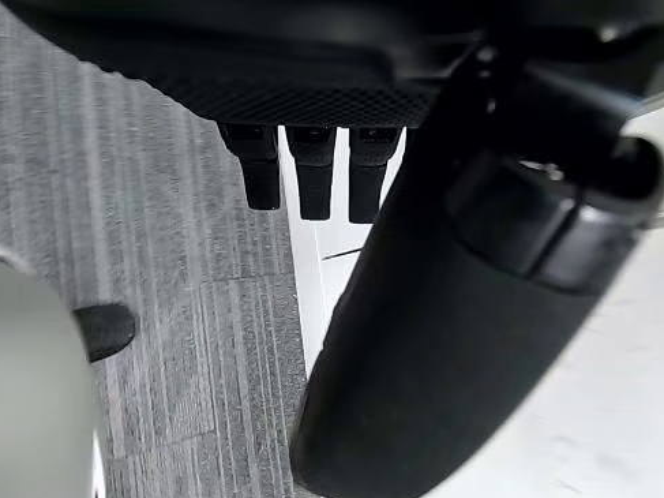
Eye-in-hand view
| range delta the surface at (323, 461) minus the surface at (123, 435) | -46.7cm |
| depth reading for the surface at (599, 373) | 26.0cm |
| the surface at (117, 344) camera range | 53.6cm |
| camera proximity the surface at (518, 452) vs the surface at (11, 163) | the surface at (518, 452) |
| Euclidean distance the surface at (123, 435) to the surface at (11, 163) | 37.6cm |
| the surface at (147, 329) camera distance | 56.1cm |
